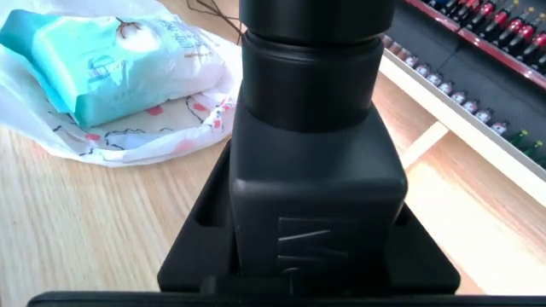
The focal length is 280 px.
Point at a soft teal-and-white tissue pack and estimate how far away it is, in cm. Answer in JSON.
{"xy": [113, 65], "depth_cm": 25.7}
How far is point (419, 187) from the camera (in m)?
0.484
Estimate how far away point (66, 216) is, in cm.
20.9
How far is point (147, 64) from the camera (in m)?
0.286
